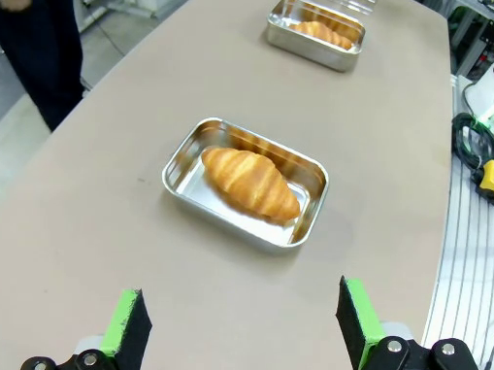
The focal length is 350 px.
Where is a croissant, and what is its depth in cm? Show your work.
Location: (245, 175)
Edge pixels: (202, 156), (298, 204)
Size in pixels = sqrt((298 - 202)**2 + (204 - 156)**2) = 107 px
True size ~ 14.3 cm
Distance from the camera = focal length * true size / size in pixels = 350 * 14.3 / 107 = 46.8 cm
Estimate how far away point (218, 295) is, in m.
0.404
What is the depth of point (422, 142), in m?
0.574
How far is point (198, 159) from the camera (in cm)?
48.6
